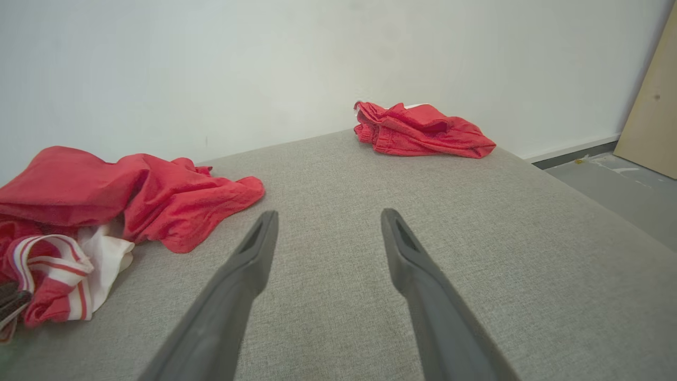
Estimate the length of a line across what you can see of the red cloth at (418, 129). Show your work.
Real size: about 18.7 cm
Endpoints: (354, 127), (481, 132)
Size in pixels = sqrt((481 - 354)^2 + (132 - 127)^2) = 127 px
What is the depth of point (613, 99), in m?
0.76
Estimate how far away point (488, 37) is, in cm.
60.0
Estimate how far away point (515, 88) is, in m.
0.68
